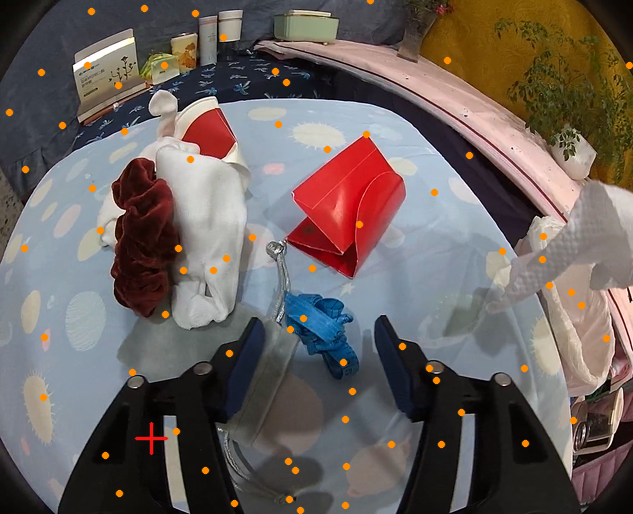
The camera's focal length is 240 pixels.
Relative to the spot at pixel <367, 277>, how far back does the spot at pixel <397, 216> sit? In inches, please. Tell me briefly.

Around 1.4 in deeper.

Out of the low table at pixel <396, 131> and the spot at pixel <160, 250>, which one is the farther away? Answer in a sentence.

The farther one is the low table at pixel <396, 131>.

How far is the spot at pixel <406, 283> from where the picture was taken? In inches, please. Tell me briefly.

6.3 in or so.

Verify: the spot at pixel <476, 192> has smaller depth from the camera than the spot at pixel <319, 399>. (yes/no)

no

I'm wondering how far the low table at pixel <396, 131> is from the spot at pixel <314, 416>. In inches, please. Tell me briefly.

approx 13.5 in

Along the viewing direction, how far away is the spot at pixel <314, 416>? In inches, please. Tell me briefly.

Somewhere near 4.3 in.

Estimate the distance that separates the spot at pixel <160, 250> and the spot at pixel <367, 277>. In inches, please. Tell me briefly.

About 5.0 in apart.

